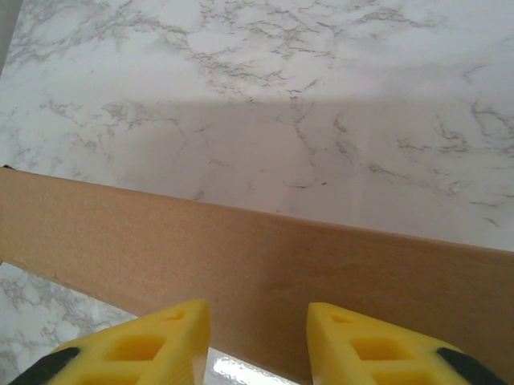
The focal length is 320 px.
> How far is the spot seen at (241, 257) beyond where the jaws currently end, along the gripper axis in cm? Just the number.
2.8
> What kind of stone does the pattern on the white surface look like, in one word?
Marble
> For the spot seen at (241, 257), what's the left/right correction for the gripper in cm? Just the number. Use signs: + is right.
-0.7
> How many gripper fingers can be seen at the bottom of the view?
Two
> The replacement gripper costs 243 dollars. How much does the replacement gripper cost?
The replacement gripper costs 243 dollars.
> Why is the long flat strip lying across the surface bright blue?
It's actually brown, not blue.
